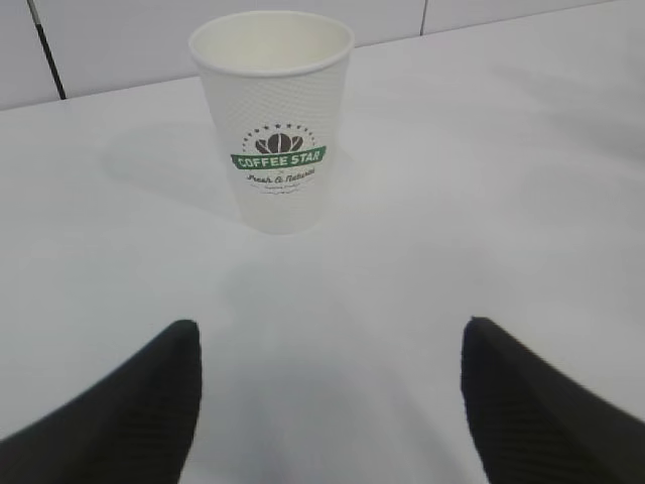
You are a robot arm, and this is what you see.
Q: Tell me the distance between the camera and the surface at (603,273).
A: Roughly 29.8 cm.
Q: Judging from the image, how far is the surface at (603,273) from the surface at (217,416)?
A: Just about 23.4 cm.
Q: Out of the surface at (217,416) and the surface at (202,209), which one is the farther away?
A: I think the surface at (202,209).
